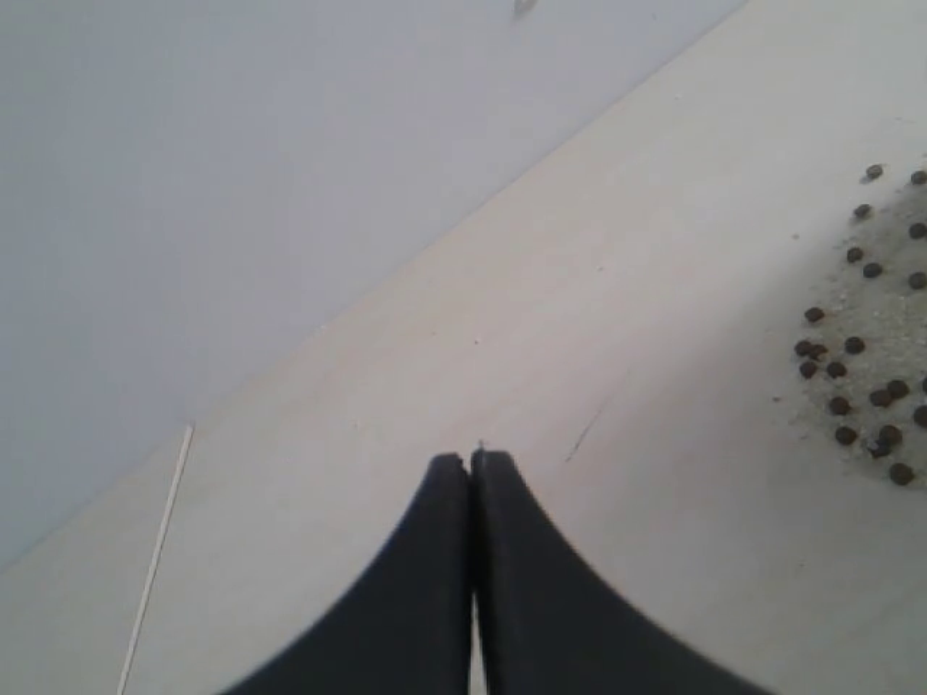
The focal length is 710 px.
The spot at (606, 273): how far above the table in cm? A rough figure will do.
0 cm

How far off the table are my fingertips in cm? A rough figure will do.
18 cm

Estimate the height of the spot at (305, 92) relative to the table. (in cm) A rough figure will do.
18 cm

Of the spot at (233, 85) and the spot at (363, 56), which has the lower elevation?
the spot at (363, 56)

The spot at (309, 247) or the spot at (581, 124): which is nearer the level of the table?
the spot at (581, 124)

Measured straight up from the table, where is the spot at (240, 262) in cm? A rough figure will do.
10 cm

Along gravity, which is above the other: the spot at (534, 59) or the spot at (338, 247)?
the spot at (534, 59)

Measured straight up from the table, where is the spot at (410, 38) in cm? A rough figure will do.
16 cm

